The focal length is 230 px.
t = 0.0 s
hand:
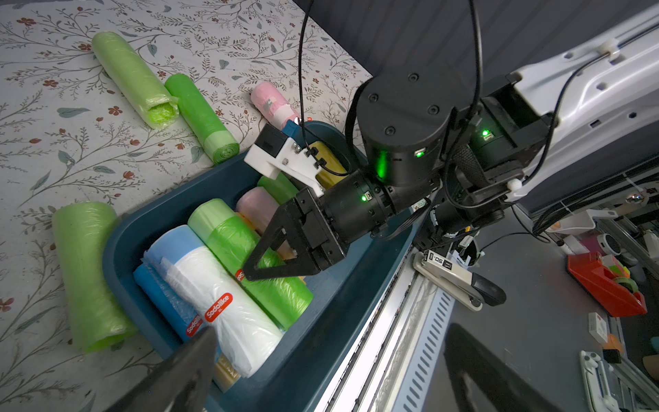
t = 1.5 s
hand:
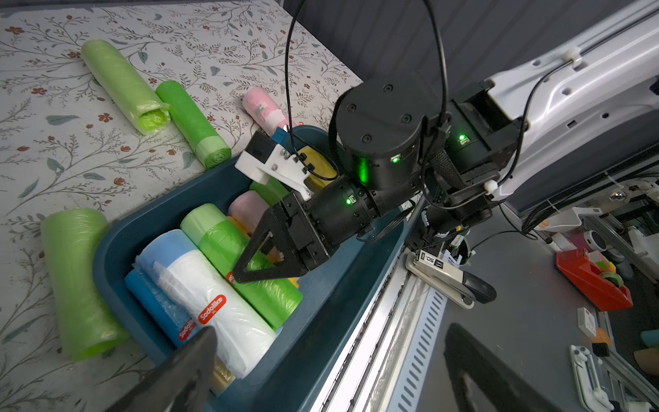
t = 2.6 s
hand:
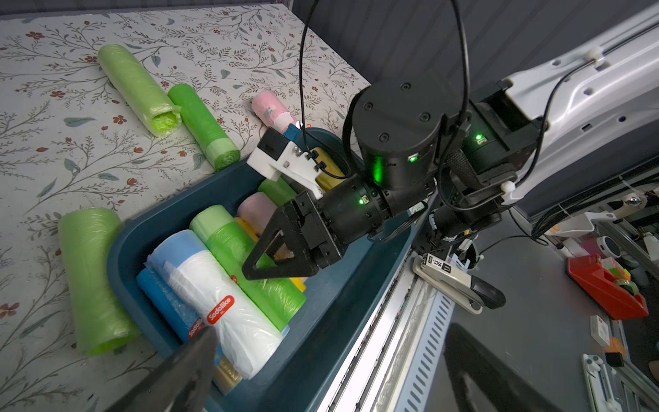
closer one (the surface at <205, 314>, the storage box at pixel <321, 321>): The surface at <205, 314>.
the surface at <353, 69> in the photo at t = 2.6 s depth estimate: 71.0 cm.
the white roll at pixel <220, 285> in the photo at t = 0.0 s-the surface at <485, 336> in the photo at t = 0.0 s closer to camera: The white roll at pixel <220, 285> in the photo at t = 0.0 s.
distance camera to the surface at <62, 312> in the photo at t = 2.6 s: 23.2 cm.
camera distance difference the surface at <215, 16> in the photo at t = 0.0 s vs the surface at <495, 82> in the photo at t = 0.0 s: 33.1 cm.
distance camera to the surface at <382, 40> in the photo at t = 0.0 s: 67.2 cm.
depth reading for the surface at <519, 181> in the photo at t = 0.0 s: 19.1 cm.
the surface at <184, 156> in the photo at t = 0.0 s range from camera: 34.9 cm.
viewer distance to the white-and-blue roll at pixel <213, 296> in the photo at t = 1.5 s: 21.3 cm.
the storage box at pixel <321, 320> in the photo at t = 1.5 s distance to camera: 31.6 cm.
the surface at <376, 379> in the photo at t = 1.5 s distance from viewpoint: 32.0 cm.
